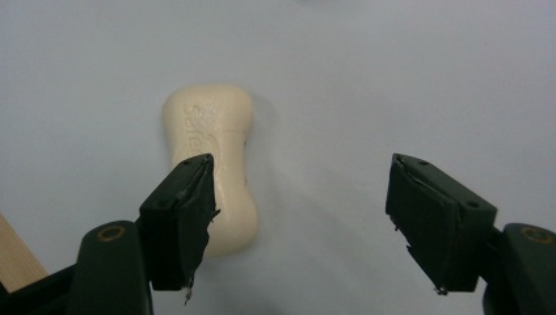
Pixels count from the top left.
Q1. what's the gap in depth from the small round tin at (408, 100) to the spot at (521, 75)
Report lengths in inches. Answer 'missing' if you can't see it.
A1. missing

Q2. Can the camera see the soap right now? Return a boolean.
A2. True

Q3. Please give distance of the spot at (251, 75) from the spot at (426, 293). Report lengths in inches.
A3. 6.4in

